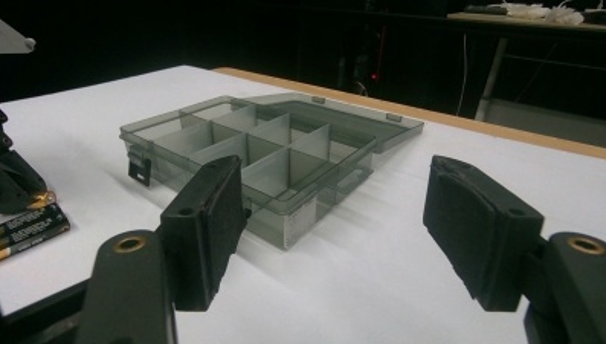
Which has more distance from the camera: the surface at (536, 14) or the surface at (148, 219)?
The surface at (536, 14).
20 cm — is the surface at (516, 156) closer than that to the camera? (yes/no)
No.
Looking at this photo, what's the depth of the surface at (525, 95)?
159.2 cm.
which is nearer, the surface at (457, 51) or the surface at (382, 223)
The surface at (382, 223).
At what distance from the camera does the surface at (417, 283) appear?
20.3 cm.
